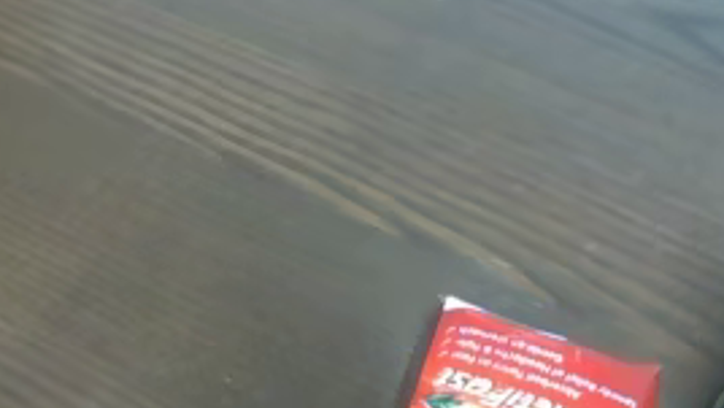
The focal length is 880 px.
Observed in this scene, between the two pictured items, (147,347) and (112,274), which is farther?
(112,274)

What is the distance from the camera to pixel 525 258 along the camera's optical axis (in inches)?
13.31

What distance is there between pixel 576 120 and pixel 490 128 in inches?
1.81

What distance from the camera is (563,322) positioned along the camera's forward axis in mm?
316

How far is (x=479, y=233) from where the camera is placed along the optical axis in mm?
344

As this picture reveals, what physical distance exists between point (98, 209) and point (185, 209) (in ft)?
0.10

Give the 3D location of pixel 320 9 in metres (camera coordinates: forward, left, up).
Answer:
(0.446, 0.021, 0.094)

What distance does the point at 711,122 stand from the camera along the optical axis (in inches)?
17.14

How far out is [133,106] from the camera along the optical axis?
36.2 centimetres

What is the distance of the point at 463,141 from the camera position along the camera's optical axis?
0.39 m

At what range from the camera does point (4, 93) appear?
0.35m

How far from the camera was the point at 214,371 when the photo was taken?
271 mm

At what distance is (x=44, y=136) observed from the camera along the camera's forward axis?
33.9 centimetres

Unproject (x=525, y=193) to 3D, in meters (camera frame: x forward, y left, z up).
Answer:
(0.368, -0.067, 0.004)

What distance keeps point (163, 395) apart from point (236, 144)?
0.13 metres

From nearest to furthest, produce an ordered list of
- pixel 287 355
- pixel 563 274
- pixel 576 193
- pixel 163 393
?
pixel 163 393, pixel 287 355, pixel 563 274, pixel 576 193

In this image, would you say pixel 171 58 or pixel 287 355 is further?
pixel 171 58

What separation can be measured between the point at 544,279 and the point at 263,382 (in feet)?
0.39

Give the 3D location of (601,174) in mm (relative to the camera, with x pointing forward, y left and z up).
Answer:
(388, -102, 12)

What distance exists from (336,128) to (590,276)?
0.12 m

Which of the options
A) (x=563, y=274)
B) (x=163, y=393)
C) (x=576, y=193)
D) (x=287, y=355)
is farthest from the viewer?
(x=576, y=193)

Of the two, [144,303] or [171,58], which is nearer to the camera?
[144,303]

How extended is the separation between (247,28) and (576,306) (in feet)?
0.67
